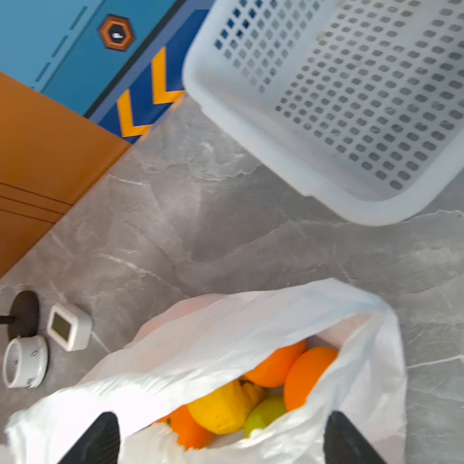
distance, fingertips to the round orange fruit at (270, 374) (inches): 7
